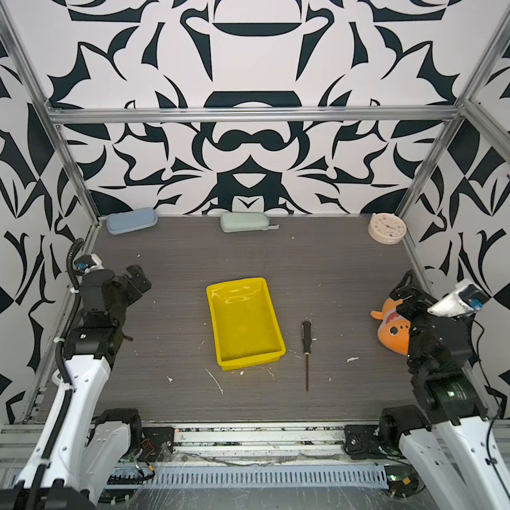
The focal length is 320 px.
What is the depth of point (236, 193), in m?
1.205
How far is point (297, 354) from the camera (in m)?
0.899
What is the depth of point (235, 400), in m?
0.821
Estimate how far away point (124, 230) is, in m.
1.172
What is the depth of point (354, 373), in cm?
87.1
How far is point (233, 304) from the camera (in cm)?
100.2
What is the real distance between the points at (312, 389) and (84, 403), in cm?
57.4
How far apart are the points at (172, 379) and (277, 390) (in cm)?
27.8
